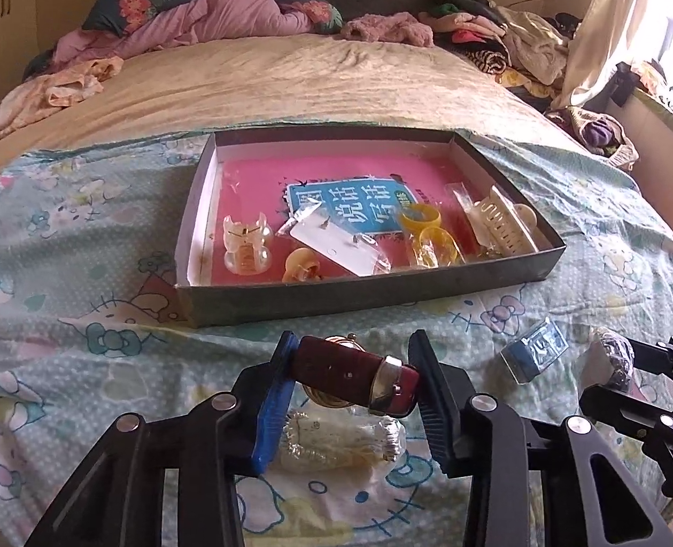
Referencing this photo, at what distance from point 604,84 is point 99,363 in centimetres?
210.4

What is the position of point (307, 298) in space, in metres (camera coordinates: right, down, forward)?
(-0.018, 0.015, 0.197)

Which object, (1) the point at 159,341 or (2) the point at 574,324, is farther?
(2) the point at 574,324

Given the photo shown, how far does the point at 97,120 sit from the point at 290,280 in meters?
0.56

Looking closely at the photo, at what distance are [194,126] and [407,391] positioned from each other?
0.46m

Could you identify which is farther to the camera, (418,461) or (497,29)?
(497,29)

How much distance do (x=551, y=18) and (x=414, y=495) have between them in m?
2.43

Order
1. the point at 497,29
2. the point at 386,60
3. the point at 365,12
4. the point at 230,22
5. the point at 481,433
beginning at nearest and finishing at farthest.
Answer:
the point at 481,433 < the point at 386,60 < the point at 230,22 < the point at 497,29 < the point at 365,12

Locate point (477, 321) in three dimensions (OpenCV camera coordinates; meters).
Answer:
(0.100, 0.035, 0.218)

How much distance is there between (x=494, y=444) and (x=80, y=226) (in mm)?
349

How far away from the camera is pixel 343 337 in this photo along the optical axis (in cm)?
18.6

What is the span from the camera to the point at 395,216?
0.29m

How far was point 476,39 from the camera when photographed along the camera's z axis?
121.3 centimetres

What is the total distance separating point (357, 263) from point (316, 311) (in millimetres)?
46

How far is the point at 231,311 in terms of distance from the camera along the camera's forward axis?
0.19 meters

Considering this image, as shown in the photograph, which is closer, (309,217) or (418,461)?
(418,461)

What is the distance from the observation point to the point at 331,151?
1.194 ft

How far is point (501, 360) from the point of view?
0.667 feet

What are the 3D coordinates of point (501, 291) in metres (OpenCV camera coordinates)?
(0.132, 0.015, 0.242)

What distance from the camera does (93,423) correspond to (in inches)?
5.59

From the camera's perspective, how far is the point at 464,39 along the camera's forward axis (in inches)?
48.95

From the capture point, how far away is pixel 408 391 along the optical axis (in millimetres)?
95

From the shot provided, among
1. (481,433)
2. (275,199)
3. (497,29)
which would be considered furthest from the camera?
(497,29)
